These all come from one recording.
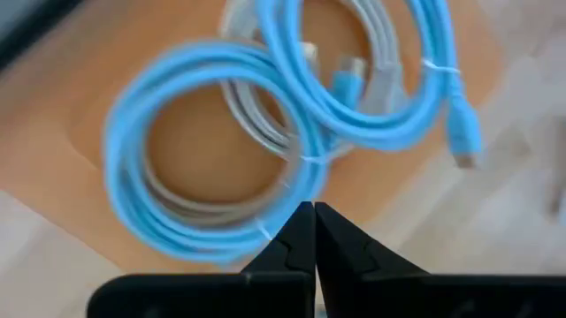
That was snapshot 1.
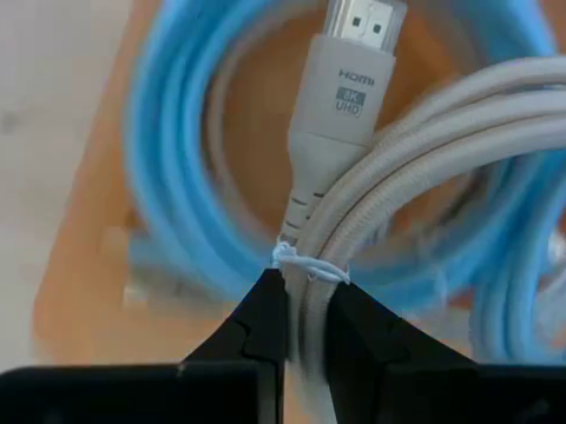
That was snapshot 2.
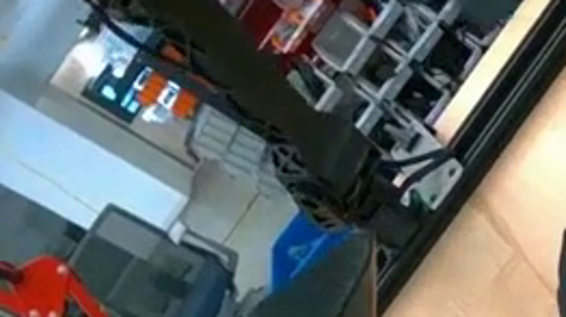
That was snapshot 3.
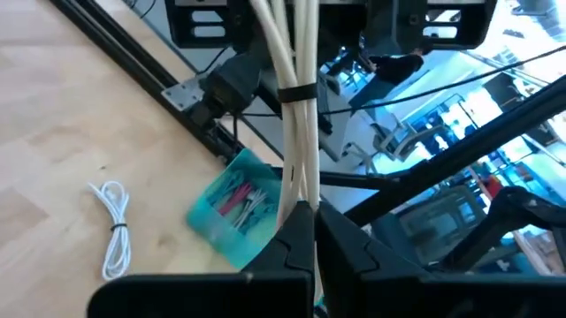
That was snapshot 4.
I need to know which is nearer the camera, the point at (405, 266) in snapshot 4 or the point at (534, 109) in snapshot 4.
The point at (405, 266) in snapshot 4.
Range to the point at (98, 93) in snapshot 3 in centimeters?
Approx. 521.0 cm.
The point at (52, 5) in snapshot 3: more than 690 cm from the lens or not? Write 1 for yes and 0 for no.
0
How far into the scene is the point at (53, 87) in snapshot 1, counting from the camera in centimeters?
Approx. 18.1 cm.
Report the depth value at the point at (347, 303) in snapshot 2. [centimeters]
Approx. 8.3 cm.
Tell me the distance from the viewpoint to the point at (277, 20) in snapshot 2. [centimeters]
Approx. 15.0 cm.
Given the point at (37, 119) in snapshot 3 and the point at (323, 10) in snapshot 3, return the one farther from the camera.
The point at (37, 119) in snapshot 3.
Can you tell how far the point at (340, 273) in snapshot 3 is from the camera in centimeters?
Approx. 8.7 cm.
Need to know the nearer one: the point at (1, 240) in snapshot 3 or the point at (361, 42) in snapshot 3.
The point at (361, 42) in snapshot 3.
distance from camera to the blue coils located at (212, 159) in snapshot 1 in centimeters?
Approx. 21.4 cm.
